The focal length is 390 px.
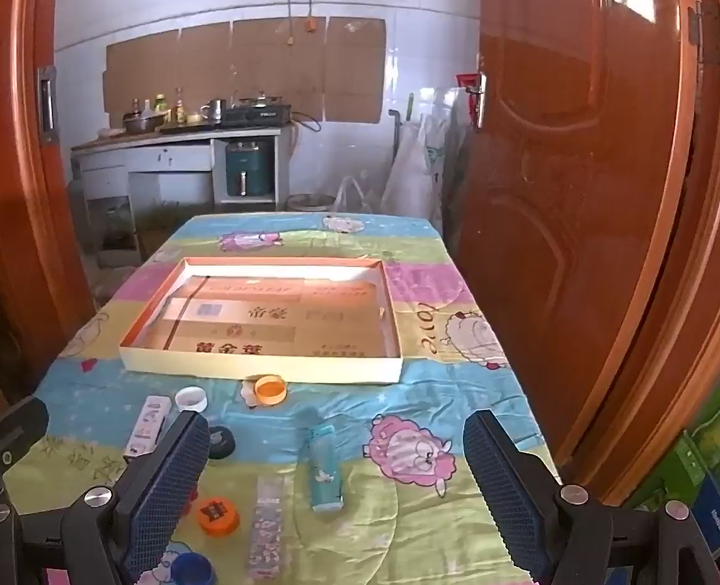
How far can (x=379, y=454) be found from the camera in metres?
0.306

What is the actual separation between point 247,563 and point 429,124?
162.7 cm

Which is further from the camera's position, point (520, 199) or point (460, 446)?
point (520, 199)

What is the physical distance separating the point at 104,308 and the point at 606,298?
78.7cm

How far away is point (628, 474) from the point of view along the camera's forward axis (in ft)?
1.636

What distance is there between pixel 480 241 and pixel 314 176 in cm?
140.5

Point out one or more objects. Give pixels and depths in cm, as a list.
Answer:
- kitchen counter (157, 139): 162.2 cm
- teal lighter-like tube (324, 472): 27.8 cm
- shallow cardboard tray (261, 368): 36.9 cm

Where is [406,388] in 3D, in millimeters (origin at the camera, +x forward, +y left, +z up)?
(380, -47, -96)

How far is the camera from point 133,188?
5.964 feet

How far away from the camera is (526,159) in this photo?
32.82 inches

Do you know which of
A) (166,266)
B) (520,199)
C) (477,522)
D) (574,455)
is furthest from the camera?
(520,199)

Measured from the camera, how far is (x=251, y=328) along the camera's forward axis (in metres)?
0.446

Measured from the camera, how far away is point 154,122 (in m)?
1.702

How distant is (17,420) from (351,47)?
92.84 inches

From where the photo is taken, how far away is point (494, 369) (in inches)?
16.36

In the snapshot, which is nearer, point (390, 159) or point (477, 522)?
point (477, 522)

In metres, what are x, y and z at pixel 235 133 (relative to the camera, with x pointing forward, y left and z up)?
(1.650, 0.570, 0.752)

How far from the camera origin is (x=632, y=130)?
46.0 cm
